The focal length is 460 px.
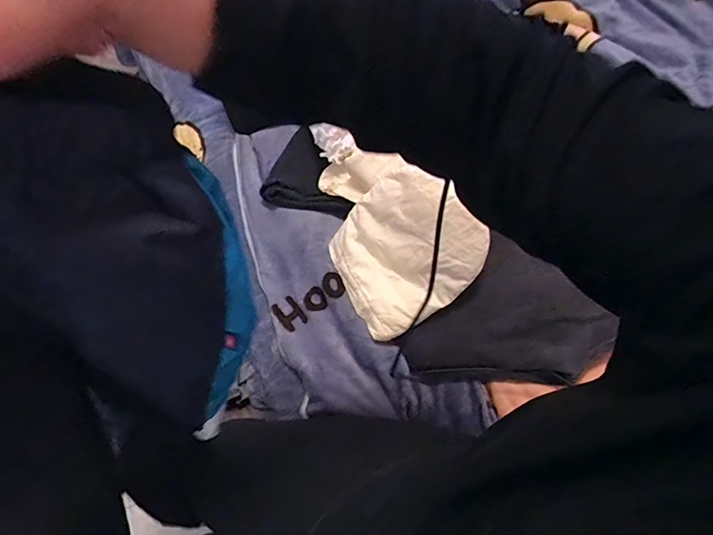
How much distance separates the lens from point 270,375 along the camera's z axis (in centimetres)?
73.3

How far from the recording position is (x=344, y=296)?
69.8 centimetres

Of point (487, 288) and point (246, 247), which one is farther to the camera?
point (246, 247)

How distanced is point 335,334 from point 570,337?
33.1 centimetres

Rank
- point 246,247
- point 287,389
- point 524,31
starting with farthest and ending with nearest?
1. point 246,247
2. point 287,389
3. point 524,31

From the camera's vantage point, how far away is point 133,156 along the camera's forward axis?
248 millimetres

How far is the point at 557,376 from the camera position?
607mm

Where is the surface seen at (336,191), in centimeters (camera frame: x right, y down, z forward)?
(-3.3, -12.6, 76.0)

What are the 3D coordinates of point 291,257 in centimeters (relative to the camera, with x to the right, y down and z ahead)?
(-10.5, -1.7, 74.5)

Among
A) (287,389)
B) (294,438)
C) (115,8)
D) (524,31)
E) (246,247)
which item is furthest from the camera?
(246,247)

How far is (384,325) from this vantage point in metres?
0.660

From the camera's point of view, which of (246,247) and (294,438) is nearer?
(294,438)

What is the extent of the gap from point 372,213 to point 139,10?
1.579 ft

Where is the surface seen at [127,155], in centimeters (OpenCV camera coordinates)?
(-12.4, -6.1, 24.7)

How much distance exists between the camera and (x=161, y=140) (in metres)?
0.257

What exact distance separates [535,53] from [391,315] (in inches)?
17.48

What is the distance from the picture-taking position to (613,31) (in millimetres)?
964

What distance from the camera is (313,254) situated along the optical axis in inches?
28.67

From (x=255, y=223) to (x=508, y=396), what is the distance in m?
0.494

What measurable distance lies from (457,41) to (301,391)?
1.809ft

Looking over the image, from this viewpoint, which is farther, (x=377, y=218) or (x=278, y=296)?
(x=278, y=296)

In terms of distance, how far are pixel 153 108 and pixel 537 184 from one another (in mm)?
221

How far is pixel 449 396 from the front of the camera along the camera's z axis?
0.650 metres
